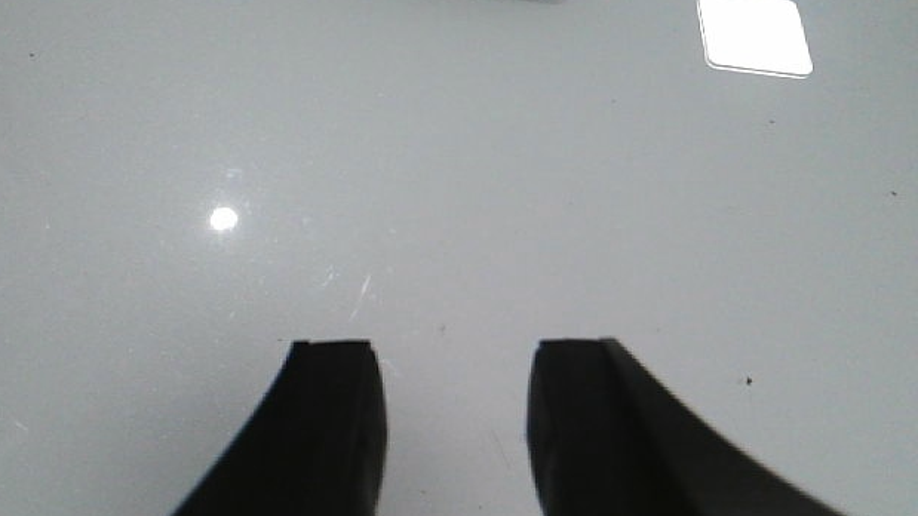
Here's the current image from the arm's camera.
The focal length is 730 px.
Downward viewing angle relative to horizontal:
61°
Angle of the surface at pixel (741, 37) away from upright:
90°
